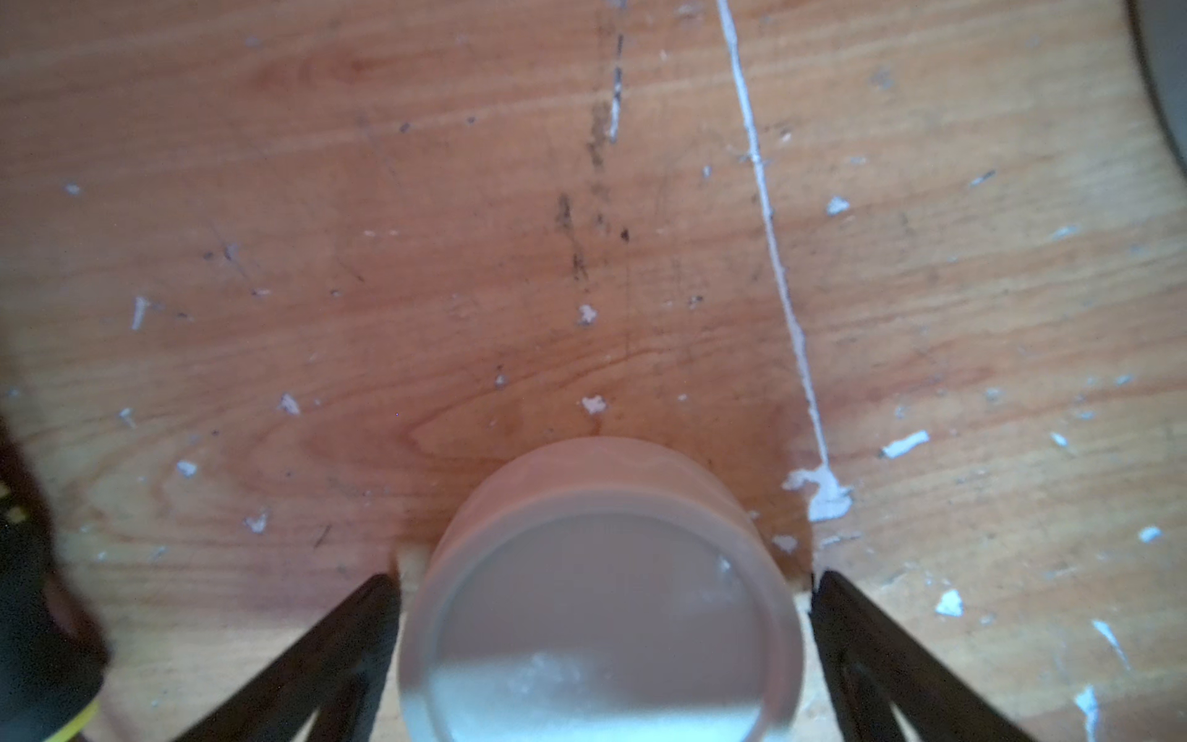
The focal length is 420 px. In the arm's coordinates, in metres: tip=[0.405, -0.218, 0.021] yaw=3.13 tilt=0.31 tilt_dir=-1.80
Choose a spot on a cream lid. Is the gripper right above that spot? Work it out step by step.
Cream lid: pixel (600, 617)
Where the gripper would land: (600, 594)
Offset right in the image: about -0.001 m
Offset up in the image: about 0.009 m (as if seen from straight overhead; perspective puts the point's pixel below the landing spot)
Image right, in the arm's axes = (cos(yaw), sin(yaw)) = (cos(3.13), sin(3.13)) = (-1.000, 0.012)
Image up, in the arm's axes = (-sin(yaw), cos(yaw)) = (-0.012, -1.000)
Move = offset right * image right + offset up * image up = -0.001 * (-1.000, 0.012) + 0.009 * (-0.012, -1.000) = (0.001, -0.009) m
Target = tip + move = (0.405, -0.218) + (0.001, -0.009) = (0.406, -0.227) m
Distance to move = sqrt(0.001^2 + (-0.009)^2) = 0.009 m
Lined up (within 0.02 m)? 0.009 < 0.02, so yes
